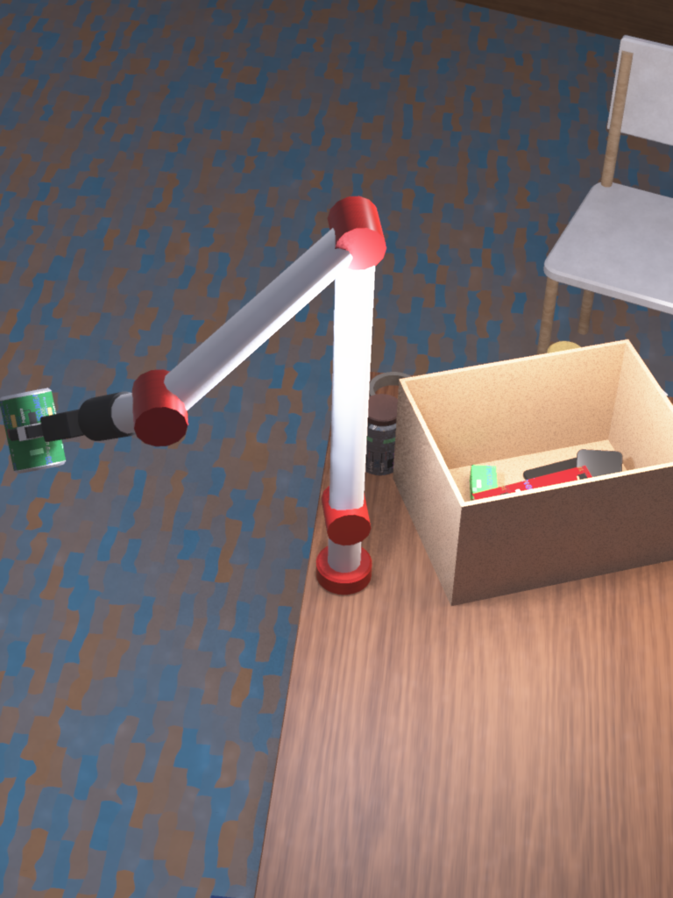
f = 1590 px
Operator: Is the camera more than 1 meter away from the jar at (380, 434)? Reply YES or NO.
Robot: YES
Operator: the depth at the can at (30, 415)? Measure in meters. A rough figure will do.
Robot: 2.2 meters
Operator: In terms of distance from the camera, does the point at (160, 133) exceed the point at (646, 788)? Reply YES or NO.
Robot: YES
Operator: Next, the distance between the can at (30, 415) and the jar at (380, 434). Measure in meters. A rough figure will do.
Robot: 0.7 meters
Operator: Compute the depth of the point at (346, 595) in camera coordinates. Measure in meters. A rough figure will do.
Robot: 2.5 meters
